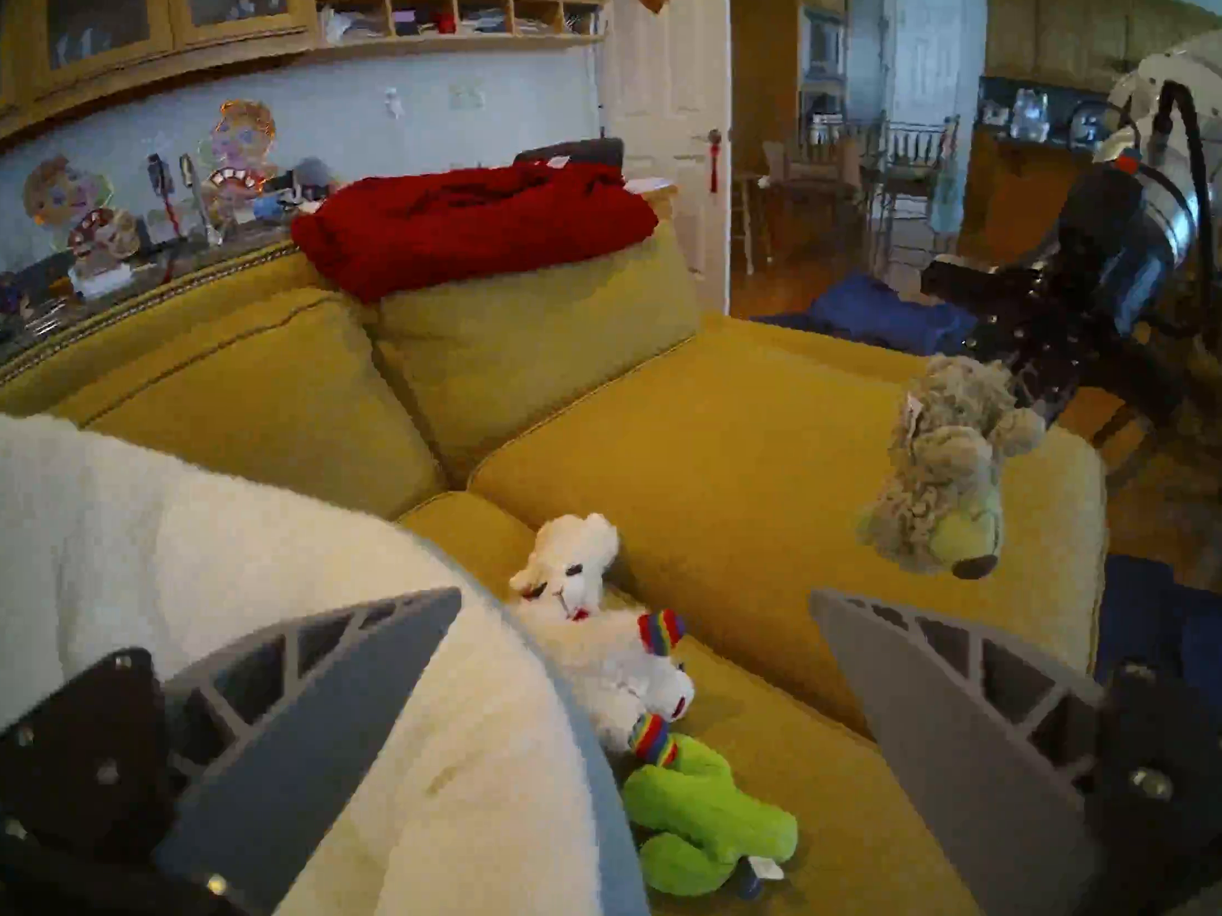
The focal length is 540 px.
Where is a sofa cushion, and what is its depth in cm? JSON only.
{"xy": [734, 458], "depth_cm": 64.5}
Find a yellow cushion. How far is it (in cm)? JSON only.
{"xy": [272, 393], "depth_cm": 54.2}
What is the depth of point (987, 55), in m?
3.617
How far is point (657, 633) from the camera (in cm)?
35.5
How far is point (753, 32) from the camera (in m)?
3.023
